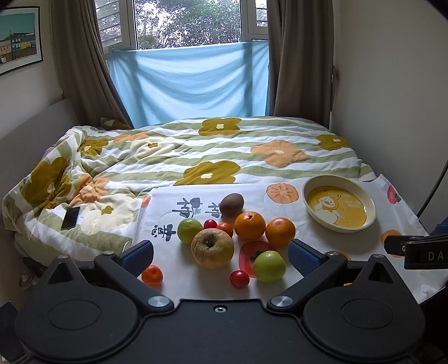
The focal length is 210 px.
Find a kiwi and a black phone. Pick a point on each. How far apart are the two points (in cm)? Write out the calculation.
Kiwi: pixel (231, 206), depth: about 44.3 cm
Black phone: pixel (70, 219), depth: about 71.4 cm
Offset in the image plane: about 66.1 cm
Depth offset = 71.4 - 44.3 = 27.1 cm
Total distance = sqrt(offset in the image plane^2 + depth offset^2) = sqrt(66.1^2 + 27.1^2) = 71.4 cm
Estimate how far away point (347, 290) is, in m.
0.060
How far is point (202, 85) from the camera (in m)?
1.517
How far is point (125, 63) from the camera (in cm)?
133.0
